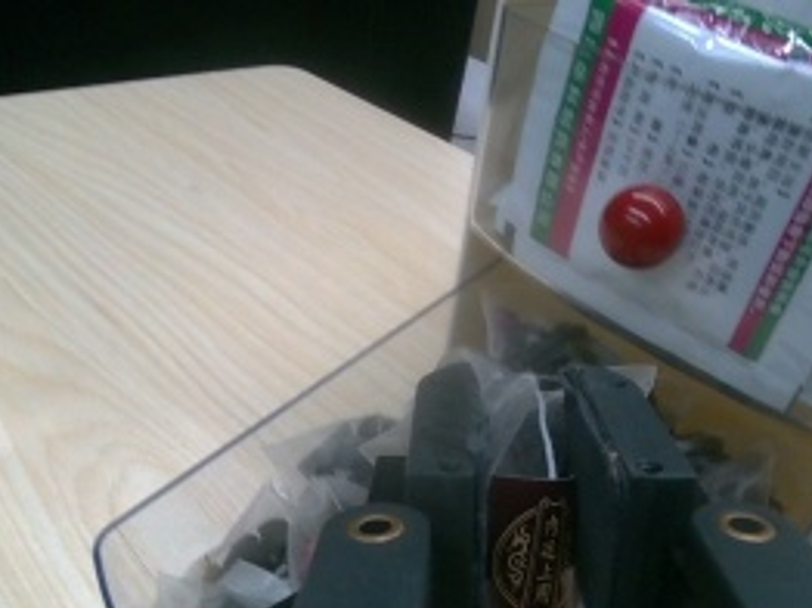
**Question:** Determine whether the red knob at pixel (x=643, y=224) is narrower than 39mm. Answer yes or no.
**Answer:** Yes.

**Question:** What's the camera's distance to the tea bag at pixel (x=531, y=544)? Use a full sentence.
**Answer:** In this image, the depth of the tea bag at pixel (x=531, y=544) is roughly 89mm.

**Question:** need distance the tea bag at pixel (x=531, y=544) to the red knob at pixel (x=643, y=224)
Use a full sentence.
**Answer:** Between the tea bag at pixel (x=531, y=544) and the red knob at pixel (x=643, y=224), the distance is 75mm.

